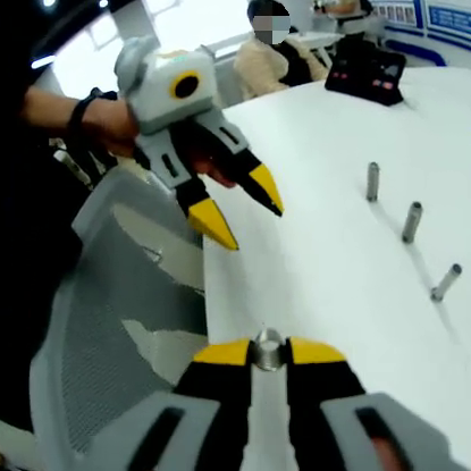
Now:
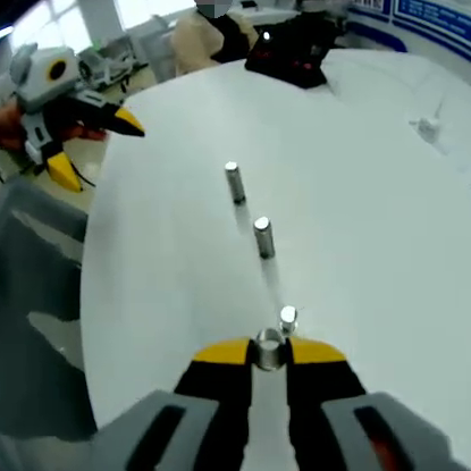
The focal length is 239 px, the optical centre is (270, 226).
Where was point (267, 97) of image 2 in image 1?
[358, 114]
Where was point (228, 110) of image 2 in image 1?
[328, 126]
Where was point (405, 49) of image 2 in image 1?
[443, 61]
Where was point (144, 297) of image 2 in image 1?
[293, 290]
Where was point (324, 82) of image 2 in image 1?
[401, 99]
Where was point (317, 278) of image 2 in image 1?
[448, 258]
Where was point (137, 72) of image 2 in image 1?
hidden
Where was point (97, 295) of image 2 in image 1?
[228, 294]
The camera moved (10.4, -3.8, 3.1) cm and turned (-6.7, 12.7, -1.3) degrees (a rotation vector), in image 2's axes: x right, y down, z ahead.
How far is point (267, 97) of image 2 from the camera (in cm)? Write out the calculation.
In image 1: (358, 114)
Lens distortion: too large to triangulate
Depth by eye ≈ 43.1 cm
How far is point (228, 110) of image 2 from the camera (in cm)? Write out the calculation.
In image 1: (328, 126)
Lens distortion: too large to triangulate
Depth by eye ≈ 41.0 cm
